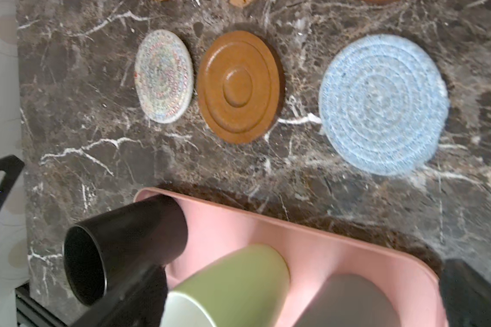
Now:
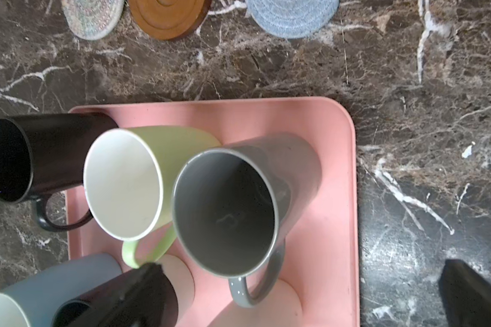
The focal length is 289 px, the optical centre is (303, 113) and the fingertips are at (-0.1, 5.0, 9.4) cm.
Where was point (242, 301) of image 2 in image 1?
out of view
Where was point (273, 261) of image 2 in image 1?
out of view
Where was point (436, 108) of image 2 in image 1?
out of view
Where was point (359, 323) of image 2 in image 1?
out of view
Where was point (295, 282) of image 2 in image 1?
out of view
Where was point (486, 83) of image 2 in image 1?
out of view
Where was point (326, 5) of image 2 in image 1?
[422, 146]
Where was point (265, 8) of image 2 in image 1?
[343, 133]
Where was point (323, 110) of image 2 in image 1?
[410, 271]
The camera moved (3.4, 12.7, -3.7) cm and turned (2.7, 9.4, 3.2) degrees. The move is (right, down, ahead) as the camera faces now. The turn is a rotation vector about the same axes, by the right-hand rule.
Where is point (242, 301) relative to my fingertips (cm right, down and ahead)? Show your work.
Match in image 1: out of view, so can't triangulate
Depth ≈ 20.4 cm
Right of the camera ≈ -4.3 cm
Down from the camera ≈ 12.4 cm
From the fingertips = (right, down, depth) − fingertips = (-4.3, 12.4, 20.4) − (-0.1, 5.0, 9.4) = (-4.2, 7.4, 11.0) cm
Between the fingers? no
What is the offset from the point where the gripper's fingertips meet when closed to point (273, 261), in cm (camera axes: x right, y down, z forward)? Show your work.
Match in image 1: out of view, so can't triangulate
Depth ≈ 24.9 cm
Right of the camera ≈ -2.5 cm
Down from the camera ≈ 11.9 cm
From the fingertips = (right, down, depth) − fingertips = (-2.5, 11.9, 24.9) − (-0.1, 5.0, 9.4) = (-2.4, 6.9, 15.5) cm
Between the fingers? no
